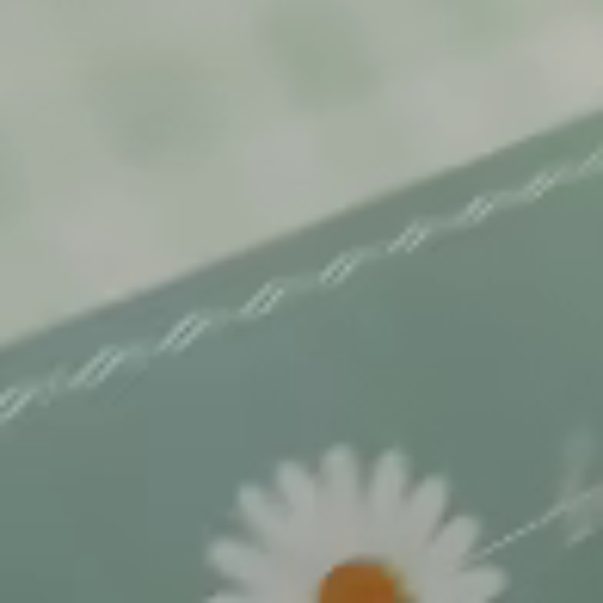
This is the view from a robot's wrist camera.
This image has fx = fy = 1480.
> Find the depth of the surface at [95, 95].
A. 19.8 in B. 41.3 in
A
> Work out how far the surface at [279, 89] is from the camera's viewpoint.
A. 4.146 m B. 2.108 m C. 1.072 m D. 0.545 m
D
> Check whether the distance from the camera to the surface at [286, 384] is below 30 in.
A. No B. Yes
B
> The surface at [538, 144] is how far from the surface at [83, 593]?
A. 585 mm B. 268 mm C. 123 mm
B
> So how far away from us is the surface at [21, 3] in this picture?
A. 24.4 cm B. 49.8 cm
B
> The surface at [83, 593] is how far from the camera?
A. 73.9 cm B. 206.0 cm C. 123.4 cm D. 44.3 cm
D
